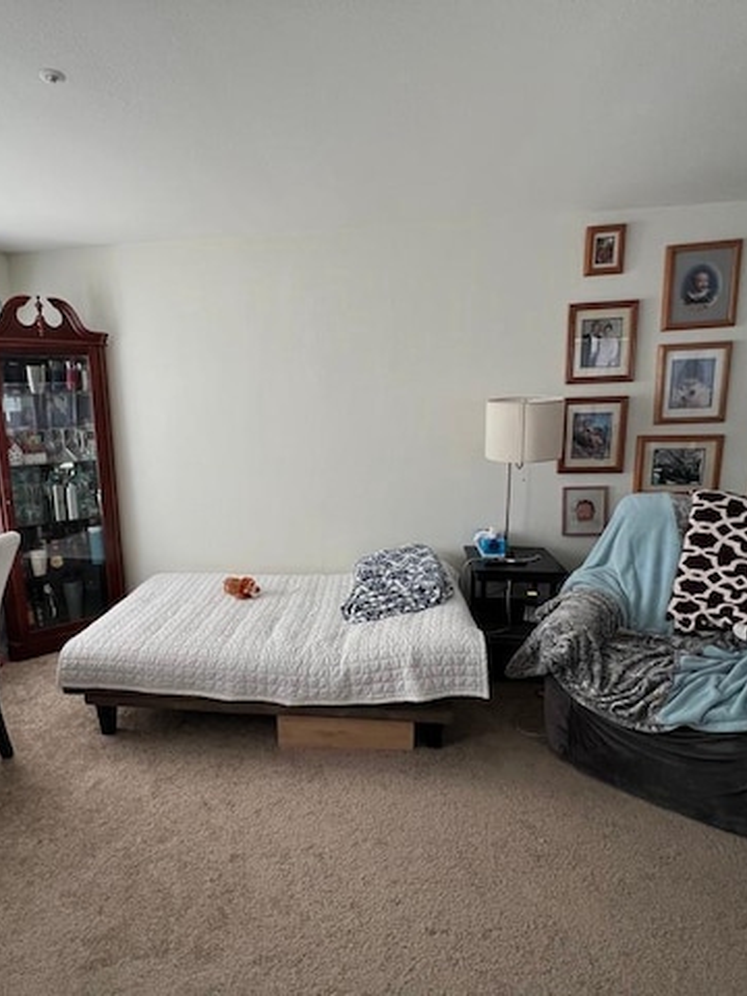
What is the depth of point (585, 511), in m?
2.871
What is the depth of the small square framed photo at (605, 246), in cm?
261.3
